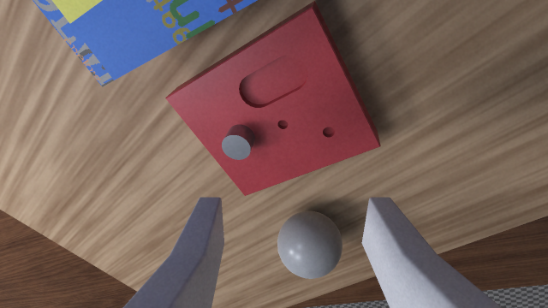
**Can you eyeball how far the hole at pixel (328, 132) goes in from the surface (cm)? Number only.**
0.3

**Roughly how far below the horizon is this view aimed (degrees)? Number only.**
54

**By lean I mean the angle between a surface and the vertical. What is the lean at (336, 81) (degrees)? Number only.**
90

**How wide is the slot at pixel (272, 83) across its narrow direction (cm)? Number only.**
1.8

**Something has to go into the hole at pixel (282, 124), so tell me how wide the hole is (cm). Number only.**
0.5

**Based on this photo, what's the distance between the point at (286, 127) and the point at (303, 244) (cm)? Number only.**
7.2

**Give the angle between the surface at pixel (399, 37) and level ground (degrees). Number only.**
0

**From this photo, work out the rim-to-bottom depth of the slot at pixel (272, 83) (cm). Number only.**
0.4

